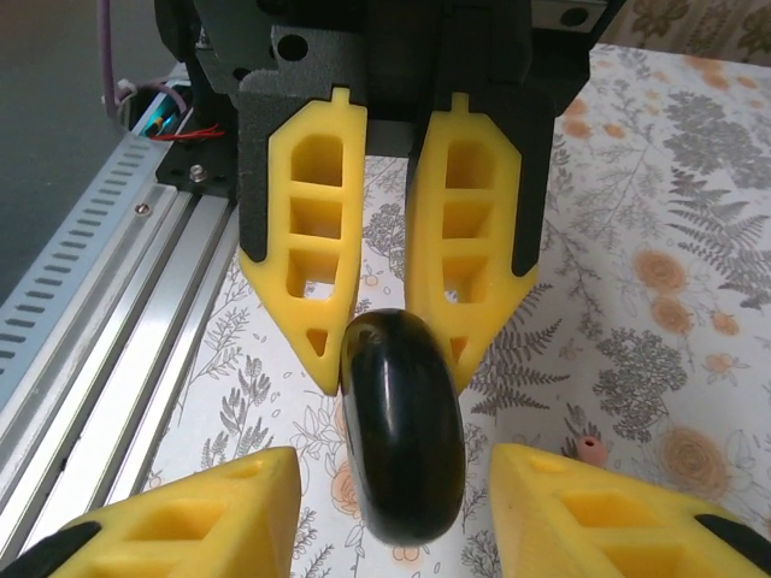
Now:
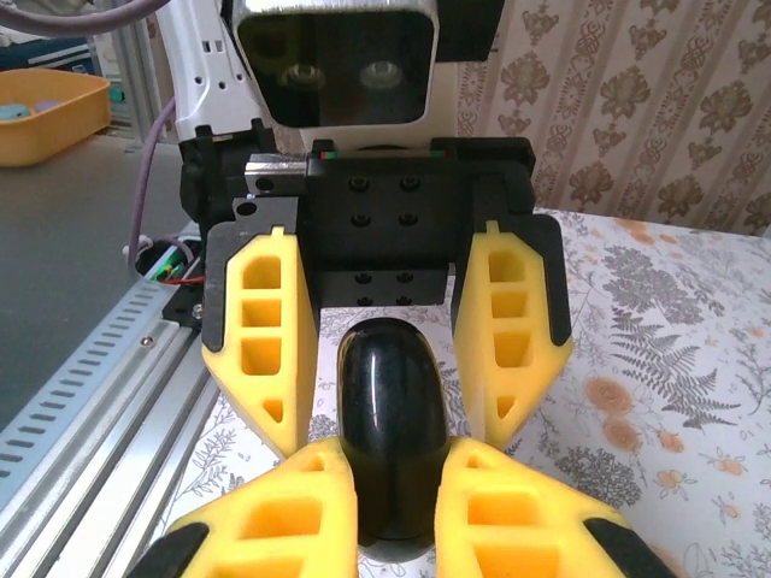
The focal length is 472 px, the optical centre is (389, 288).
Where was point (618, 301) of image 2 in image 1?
[680, 161]
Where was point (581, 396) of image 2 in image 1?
[629, 272]
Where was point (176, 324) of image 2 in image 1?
[173, 188]
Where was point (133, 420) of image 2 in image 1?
[137, 298]
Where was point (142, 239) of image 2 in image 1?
[124, 84]
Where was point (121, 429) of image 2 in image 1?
[126, 305]
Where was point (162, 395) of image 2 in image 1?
[165, 270]
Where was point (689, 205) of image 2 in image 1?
out of view
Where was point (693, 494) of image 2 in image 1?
[743, 379]
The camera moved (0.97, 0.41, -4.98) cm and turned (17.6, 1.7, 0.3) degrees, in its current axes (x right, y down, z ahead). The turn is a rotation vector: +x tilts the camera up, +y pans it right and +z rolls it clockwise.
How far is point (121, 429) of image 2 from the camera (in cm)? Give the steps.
Match in image 1: (126, 305)
Lens distortion: small
Corrected for the turn = (126, 305) rotated by (-17.6, -1.7, -0.3) degrees = (91, 460)
Parallax in y = 460 - 429 = 31 px
Pixels from centre = 460 - 288 = 172 px
Depth = (focal length * move down - pixels from centre * move ahead) / parallax = (472 * 0.41 - 172 * (-4.98)) / 31 = (193.52 - (-856.56)) / 31 = 1050.08 / 31 = 33.9 cm
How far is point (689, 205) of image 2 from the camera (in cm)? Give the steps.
Match in image 1: out of view, so can't triangulate
Estimated depth: about 74.2 cm
